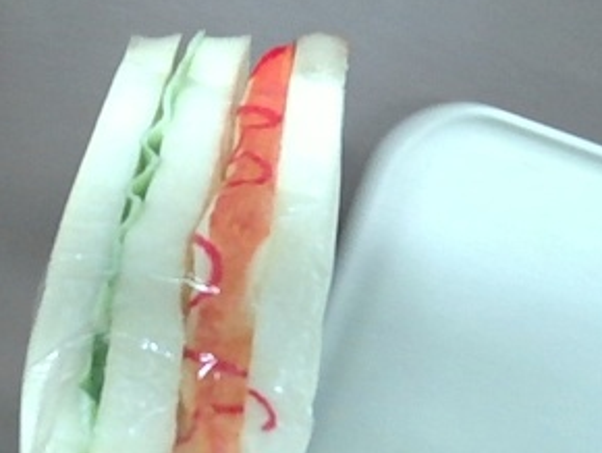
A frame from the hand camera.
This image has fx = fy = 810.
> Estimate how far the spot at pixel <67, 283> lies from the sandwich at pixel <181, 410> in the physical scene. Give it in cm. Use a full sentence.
The distance of the sandwich at pixel <181, 410> from the spot at pixel <67, 283> is about 2.9 centimetres.
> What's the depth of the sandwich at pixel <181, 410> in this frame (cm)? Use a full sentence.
In camera coordinates, the sandwich at pixel <181, 410> has a depth of 11.7 centimetres.
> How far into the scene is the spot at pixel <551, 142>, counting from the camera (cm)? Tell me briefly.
The depth of the spot at pixel <551, 142> is 30.0 centimetres.
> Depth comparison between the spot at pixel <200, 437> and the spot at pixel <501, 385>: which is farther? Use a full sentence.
Comparing the spot at pixel <501, 385> and the spot at pixel <200, 437>, the more distant object is the spot at pixel <501, 385>.
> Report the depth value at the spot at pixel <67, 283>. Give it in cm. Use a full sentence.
From where the picture was taken, the spot at pixel <67, 283> is about 12.7 centimetres away.
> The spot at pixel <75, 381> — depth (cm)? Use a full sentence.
In this image, the depth of the spot at pixel <75, 381> is roughly 11.8 centimetres.
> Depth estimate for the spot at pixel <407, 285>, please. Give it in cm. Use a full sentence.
In camera coordinates, the spot at pixel <407, 285> has a depth of 30.8 centimetres.
